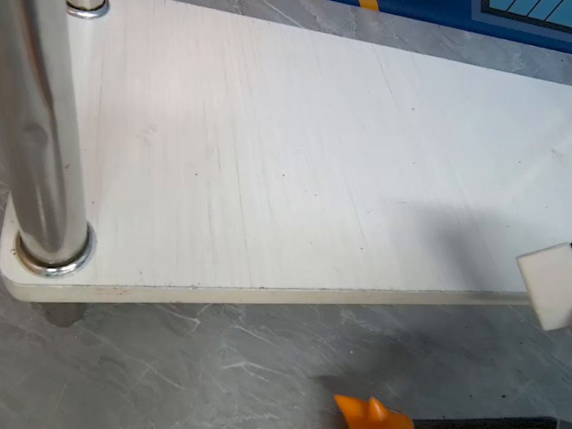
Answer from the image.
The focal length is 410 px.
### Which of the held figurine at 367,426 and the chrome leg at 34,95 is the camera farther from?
the held figurine

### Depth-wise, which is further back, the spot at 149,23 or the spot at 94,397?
the spot at 149,23

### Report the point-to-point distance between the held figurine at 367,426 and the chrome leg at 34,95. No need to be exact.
21 cm

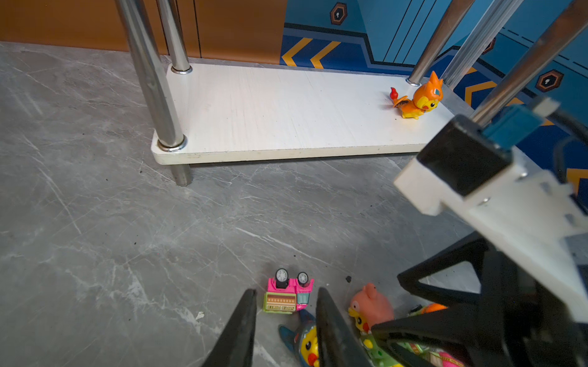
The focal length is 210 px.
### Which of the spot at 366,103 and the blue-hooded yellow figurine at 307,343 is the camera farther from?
the spot at 366,103

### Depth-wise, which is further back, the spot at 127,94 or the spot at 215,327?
the spot at 127,94

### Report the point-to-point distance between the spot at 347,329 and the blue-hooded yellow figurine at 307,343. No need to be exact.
13 cm

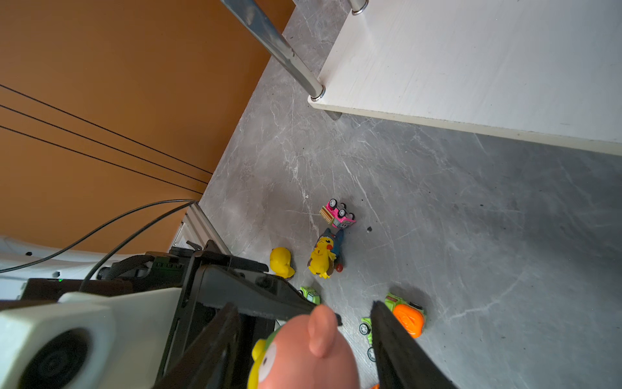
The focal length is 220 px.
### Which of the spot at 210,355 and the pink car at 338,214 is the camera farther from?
the pink car at 338,214

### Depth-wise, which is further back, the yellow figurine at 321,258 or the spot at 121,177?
the spot at 121,177

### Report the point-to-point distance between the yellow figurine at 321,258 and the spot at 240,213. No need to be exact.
29 cm

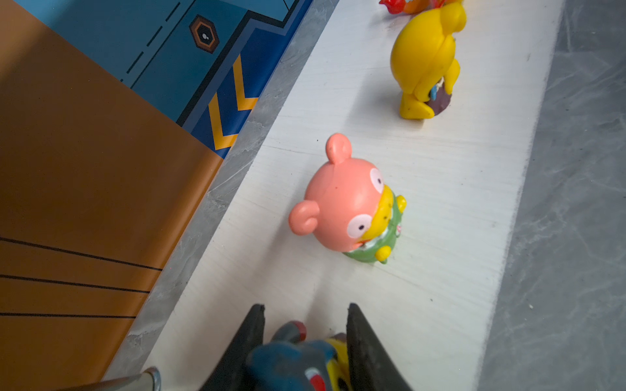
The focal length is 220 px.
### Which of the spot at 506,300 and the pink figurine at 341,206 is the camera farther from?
the spot at 506,300

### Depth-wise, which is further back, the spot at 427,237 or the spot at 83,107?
the spot at 83,107

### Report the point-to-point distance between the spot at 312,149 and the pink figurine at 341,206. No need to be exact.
11 cm

